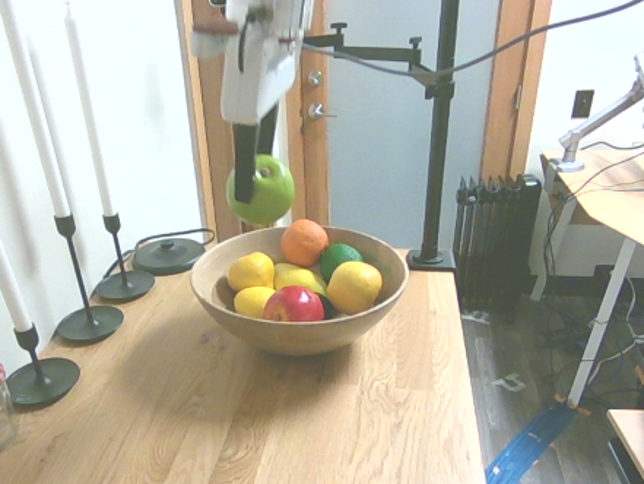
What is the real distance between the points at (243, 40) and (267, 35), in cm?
3.8
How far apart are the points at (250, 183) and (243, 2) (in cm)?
17.9
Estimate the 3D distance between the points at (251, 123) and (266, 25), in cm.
9.2
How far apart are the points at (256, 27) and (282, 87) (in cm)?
10.8
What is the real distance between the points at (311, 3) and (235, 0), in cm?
7.5
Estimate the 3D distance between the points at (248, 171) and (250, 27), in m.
0.153
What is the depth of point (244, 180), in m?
0.639
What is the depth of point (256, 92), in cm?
53.2
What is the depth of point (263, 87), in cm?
55.0
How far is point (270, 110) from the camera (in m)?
0.668
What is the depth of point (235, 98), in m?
0.537
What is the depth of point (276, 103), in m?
0.662
